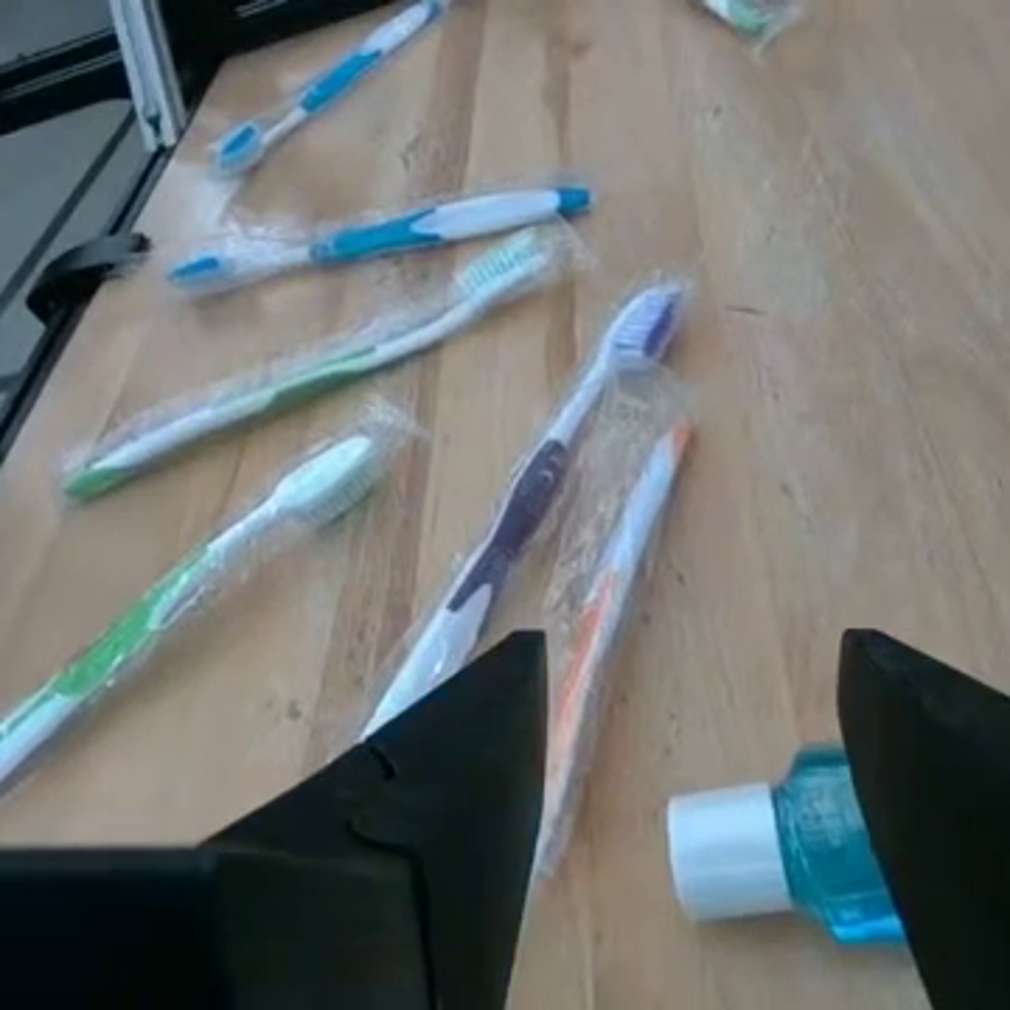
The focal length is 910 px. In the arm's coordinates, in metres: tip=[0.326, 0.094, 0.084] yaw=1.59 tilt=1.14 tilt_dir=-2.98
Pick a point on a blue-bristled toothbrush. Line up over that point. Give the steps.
Blue-bristled toothbrush: at (242, 262)
Going straight down, the gripper lands at: (787, 879)
Error right in the picture ≈ -0.196 m
Error up in the picture ≈ 0.285 m
Picture right, in the arm's axes = (cos(yaw), sin(yaw)) = (cos(1.59), sin(1.59)) = (-0.019, 1.000)
Picture up, in the arm's axes = (-sin(yaw), cos(yaw)) = (-1.000, -0.019)
Move = error right * picture right + error up * picture up = -0.196 * (-0.019, 1.000) + 0.285 * (-1.000, -0.019) = (-0.281, -0.201) m
New position = tip + move = (0.326, 0.094) + (-0.281, -0.201) = (0.045, -0.107) m
Length of the move = sqrt((-0.281)^2 + (-0.201)^2) = 0.345 m
Lined up before moving (within 0.02 m)? 0.345 >= 0.02, so no
